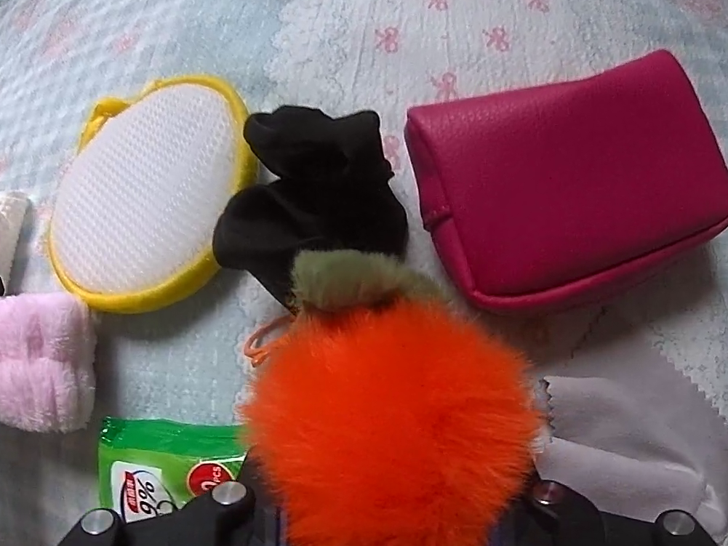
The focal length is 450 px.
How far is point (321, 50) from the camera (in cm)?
17.6
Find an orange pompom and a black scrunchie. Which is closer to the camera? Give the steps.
Orange pompom: at (393, 423), depth ≈ 7.9 cm
Black scrunchie: at (329, 200), depth ≈ 12.8 cm
Comparison: 7.9 < 12.8
Answer: orange pompom
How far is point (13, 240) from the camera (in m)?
0.17
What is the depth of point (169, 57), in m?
0.19
